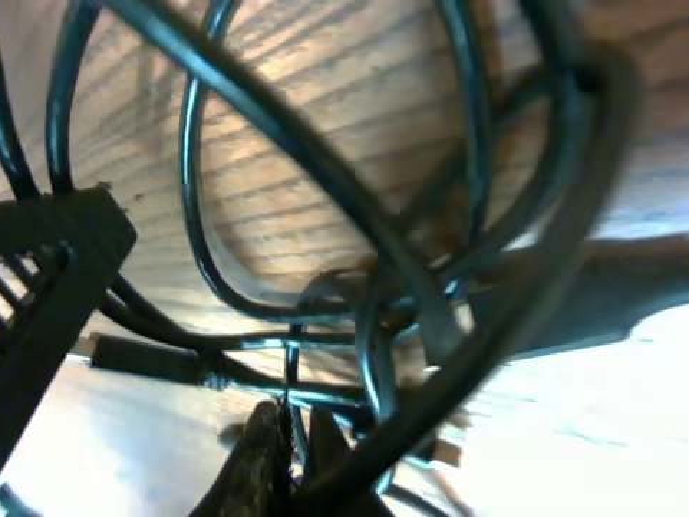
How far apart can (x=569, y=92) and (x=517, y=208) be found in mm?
22

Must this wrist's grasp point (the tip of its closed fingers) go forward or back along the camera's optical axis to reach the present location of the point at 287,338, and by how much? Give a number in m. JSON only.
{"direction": "forward", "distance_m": 0.038}

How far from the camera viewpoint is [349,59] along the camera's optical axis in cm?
9.0

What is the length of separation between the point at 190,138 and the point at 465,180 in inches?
2.63

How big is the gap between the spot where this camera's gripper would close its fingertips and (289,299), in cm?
4.6

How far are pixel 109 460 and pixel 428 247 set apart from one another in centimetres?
31.0

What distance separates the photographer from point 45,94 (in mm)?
136

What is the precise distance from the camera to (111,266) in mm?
97

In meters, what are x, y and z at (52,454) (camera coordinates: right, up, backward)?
(-0.257, -0.173, -0.387)

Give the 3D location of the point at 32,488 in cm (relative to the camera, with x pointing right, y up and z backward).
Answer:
(-38.1, -28.1, -53.3)

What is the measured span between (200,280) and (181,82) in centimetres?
6.4

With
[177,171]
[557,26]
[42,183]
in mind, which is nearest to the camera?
[557,26]

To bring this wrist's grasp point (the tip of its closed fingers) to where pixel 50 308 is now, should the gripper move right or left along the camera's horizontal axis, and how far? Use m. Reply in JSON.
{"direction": "left", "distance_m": 0.049}

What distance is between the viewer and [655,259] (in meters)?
0.085

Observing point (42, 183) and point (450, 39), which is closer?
point (450, 39)

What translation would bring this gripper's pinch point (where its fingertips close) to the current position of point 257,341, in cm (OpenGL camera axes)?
(-1.7, 1.0, -4.2)

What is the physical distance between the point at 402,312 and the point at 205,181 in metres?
0.063

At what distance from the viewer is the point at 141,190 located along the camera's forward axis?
139 millimetres

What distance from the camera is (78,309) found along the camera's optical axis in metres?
0.090

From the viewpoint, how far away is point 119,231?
0.328ft

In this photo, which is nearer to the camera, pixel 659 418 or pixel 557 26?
pixel 557 26

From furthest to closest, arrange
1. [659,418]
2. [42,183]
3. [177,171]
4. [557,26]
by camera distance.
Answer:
[42,183]
[177,171]
[659,418]
[557,26]

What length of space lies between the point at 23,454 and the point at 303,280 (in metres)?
0.493

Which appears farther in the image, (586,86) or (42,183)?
(42,183)

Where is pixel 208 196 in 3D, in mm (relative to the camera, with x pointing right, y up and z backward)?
(-38, 17, -127)

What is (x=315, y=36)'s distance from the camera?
0.090m

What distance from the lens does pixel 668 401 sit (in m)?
0.098
